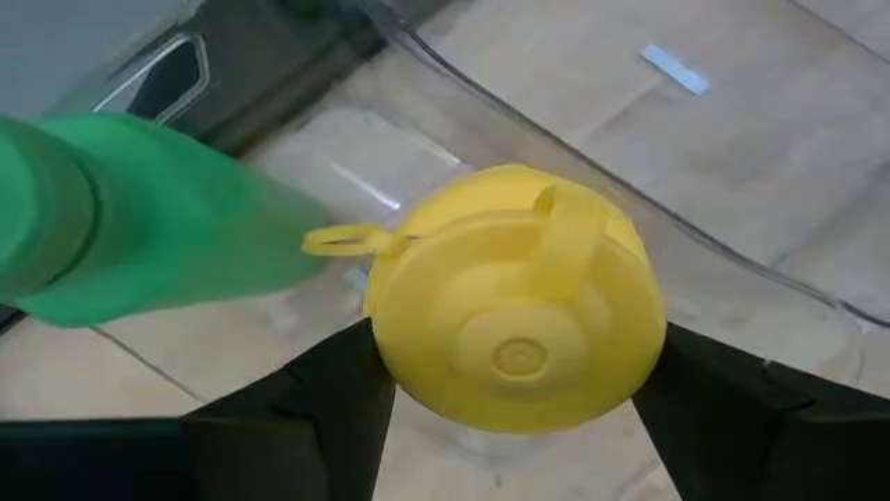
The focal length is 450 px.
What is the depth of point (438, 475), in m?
0.23
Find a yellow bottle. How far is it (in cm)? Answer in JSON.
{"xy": [515, 311], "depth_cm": 7.3}
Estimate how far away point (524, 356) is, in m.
0.08
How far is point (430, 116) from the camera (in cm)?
22.7
